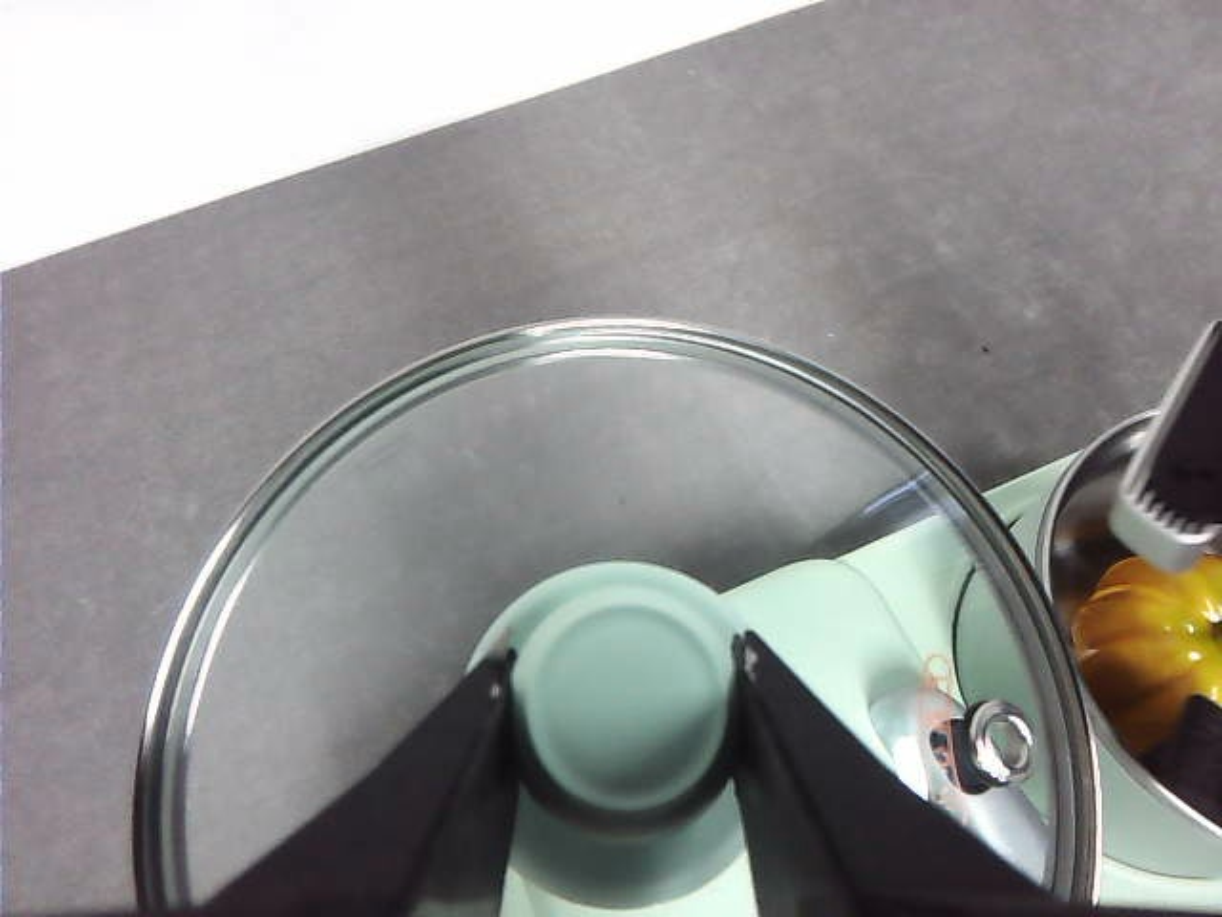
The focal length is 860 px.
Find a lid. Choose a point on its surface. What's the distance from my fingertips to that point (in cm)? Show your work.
Where the fingertips would meet: at (632, 667), depth ≈ 12.3 cm
Lid: at (583, 495), depth ≈ 47.0 cm
Forward = object depth - fingertip depth = 47.0 - 12.3 = 34.7 cm
Right of the fingertips ≈ -2.4 cm
Down from the fingertips ≈ -1.0 cm
Straight-line distance = √(forward² + right² + down²) = √(34.7² + (-2.4)² + (-1.0)²) = 34.8 cm
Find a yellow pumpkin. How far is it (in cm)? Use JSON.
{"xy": [1148, 631], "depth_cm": 30.4}
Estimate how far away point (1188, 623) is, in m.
0.306
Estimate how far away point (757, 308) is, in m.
0.503
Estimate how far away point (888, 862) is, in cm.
7.0
